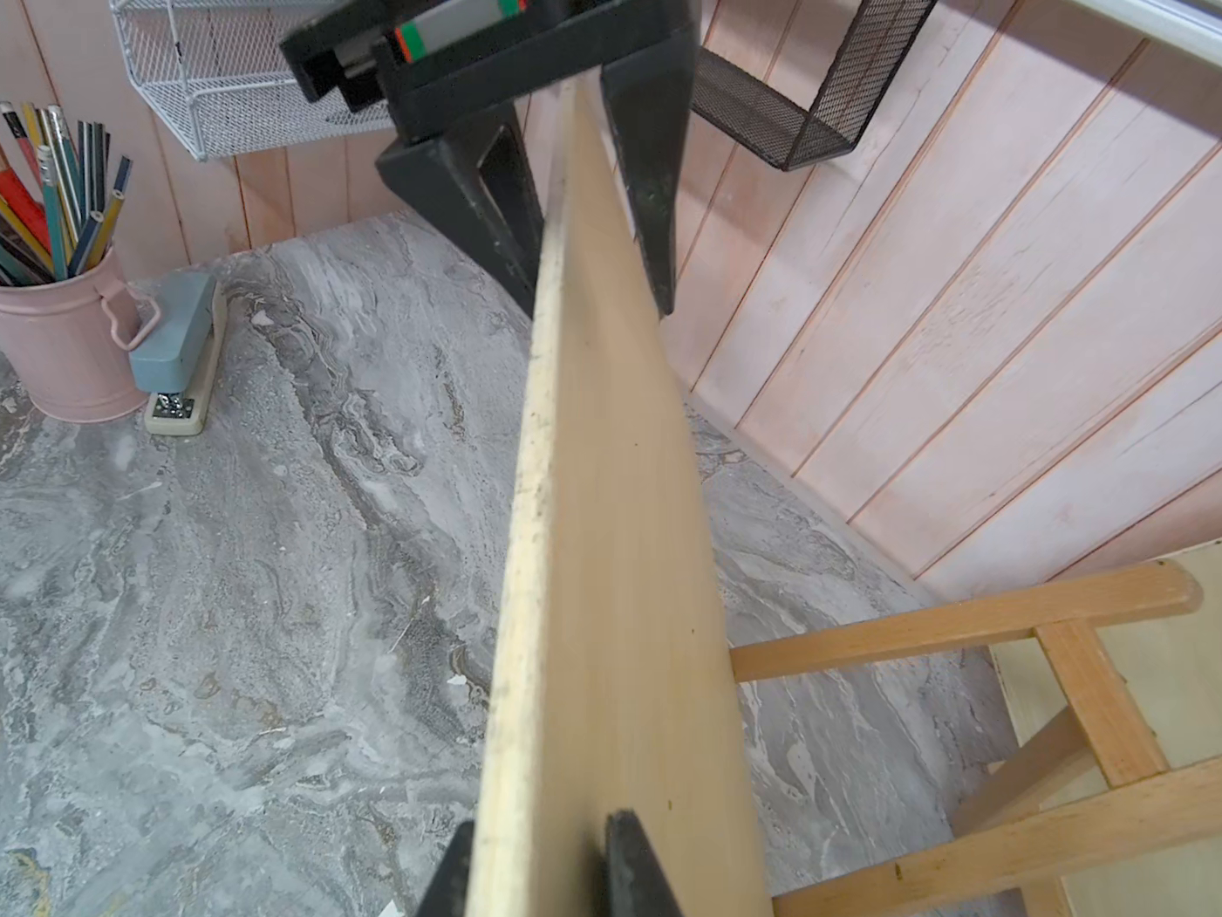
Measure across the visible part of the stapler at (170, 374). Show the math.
Physical size ≈ 13.9 cm
Edge pixels: (158, 433), (192, 272)
Size in the image = √((192 - 158)² + (433 - 272)²) = 165 px
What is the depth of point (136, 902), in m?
0.304
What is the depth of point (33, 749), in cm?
33.2
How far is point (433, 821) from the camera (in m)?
0.355
